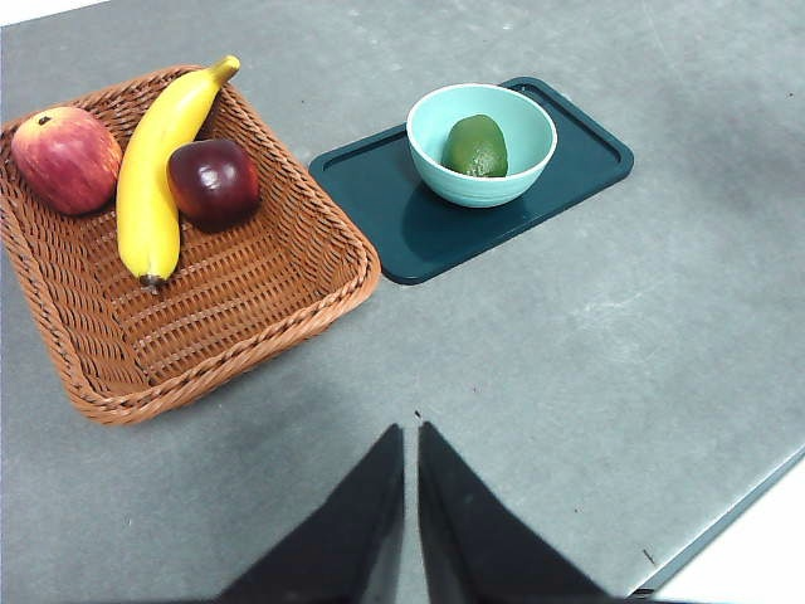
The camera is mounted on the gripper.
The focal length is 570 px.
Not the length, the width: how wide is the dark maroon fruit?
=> 0.063 m.
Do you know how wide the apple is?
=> 0.067 m.
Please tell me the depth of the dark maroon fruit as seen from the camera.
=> 0.405 m.
